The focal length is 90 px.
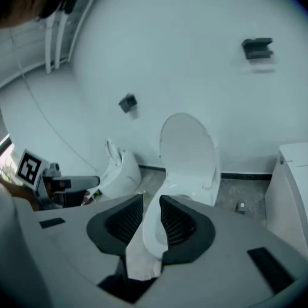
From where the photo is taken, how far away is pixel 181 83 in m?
0.556

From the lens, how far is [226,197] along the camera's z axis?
0.716 meters

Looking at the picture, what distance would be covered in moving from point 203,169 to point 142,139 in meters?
0.855

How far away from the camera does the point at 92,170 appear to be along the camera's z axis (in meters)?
1.570

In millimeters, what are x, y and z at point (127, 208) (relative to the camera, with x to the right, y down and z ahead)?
(-25, 53, 80)

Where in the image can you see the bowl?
[151, 233]

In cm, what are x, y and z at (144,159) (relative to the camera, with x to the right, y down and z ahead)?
(-14.9, 8.2, 145.4)

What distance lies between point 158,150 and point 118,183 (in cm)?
66.1

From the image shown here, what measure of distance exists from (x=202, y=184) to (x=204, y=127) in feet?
1.096

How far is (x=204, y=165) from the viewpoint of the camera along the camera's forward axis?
489 mm

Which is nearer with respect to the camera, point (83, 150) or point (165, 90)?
point (165, 90)

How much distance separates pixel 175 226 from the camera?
0.238ft

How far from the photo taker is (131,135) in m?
1.251

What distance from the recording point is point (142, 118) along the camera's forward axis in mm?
966

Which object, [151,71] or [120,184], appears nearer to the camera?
[151,71]

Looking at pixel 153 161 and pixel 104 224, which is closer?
pixel 104 224

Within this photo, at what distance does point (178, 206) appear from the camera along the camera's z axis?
7.5 centimetres
